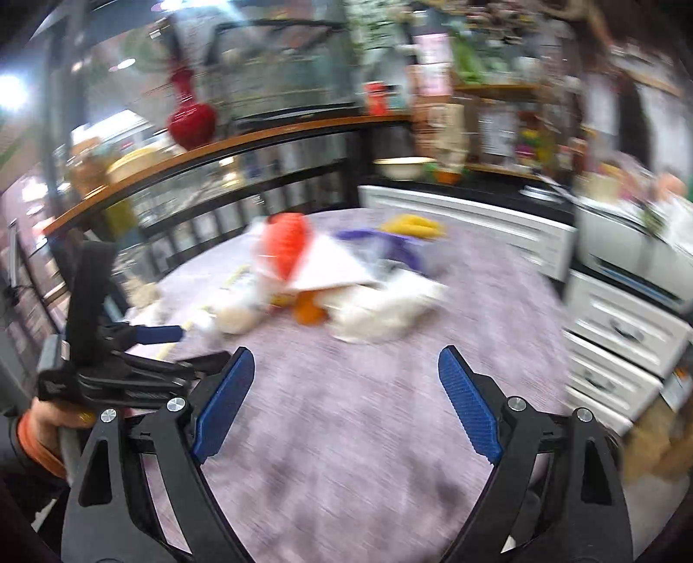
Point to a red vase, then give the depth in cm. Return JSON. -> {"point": [191, 117], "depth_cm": 76.0}
